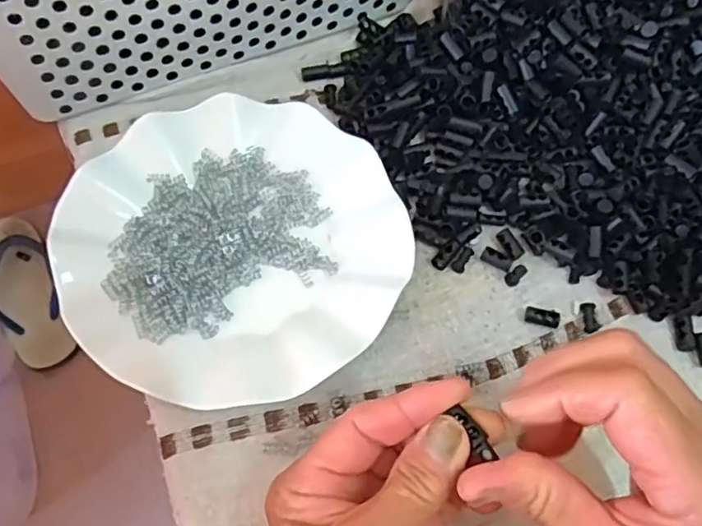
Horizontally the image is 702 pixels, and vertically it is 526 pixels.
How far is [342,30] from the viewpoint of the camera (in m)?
0.43

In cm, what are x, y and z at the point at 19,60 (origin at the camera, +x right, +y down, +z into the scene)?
(-17.8, -10.9, 33.6)

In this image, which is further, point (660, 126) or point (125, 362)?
point (660, 126)

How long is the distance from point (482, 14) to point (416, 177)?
10.5 centimetres

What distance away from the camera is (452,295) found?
1.156 feet

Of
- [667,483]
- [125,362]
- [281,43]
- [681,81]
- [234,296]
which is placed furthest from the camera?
[281,43]

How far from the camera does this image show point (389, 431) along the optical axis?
24.7cm

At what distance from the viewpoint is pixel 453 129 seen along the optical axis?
384mm

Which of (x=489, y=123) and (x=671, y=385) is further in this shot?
(x=489, y=123)

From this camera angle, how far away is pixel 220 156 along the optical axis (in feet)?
1.23

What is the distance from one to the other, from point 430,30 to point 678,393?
260 mm

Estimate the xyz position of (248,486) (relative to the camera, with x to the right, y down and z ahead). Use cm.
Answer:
(-4.9, 10.8, 30.1)

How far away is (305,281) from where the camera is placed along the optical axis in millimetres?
347

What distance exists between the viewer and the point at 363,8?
0.42m

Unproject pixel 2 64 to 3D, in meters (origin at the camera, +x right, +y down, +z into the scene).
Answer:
(-0.189, -0.107, 0.337)

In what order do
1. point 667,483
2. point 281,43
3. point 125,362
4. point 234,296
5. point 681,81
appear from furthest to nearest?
point 281,43 → point 681,81 → point 234,296 → point 125,362 → point 667,483

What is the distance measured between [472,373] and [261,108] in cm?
20.1

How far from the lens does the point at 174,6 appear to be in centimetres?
35.1

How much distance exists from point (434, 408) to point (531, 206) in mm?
166

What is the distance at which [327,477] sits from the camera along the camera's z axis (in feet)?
0.81

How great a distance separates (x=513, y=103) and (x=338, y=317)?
0.17 metres

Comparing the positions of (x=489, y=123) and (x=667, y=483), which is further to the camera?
(x=489, y=123)

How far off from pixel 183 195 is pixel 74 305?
0.09 m
